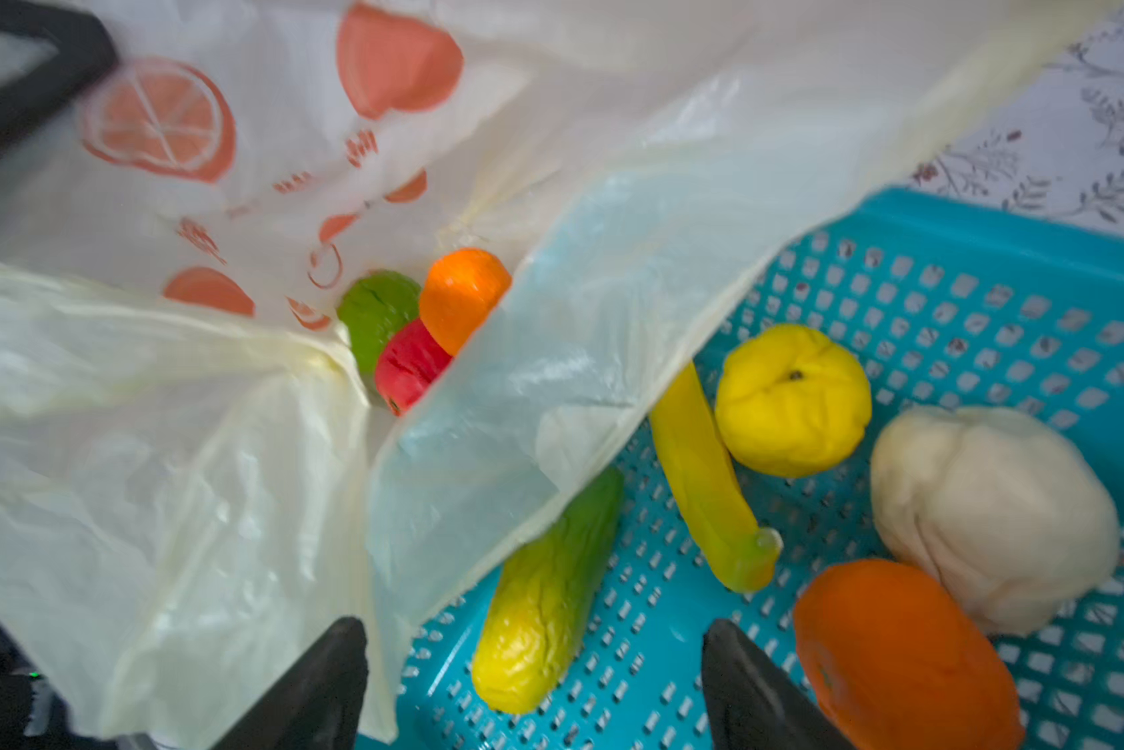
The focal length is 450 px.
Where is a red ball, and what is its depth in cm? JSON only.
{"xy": [410, 368], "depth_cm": 26.7}
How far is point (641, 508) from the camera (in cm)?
25.8
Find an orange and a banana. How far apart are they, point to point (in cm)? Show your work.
Orange: at (461, 295), depth: about 23.2 cm
Banana: at (703, 479), depth: about 22.7 cm
Gap in the image plane: about 15.2 cm
Depth gap = 23.2 - 22.7 = 0.5 cm
Total distance = sqrt(gap in the image plane^2 + depth gap^2) = sqrt(15.2^2 + 0.5^2) = 15.2 cm
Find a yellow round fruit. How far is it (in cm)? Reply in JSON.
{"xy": [790, 402], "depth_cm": 19.6}
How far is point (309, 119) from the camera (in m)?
0.211
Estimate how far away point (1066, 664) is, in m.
0.157
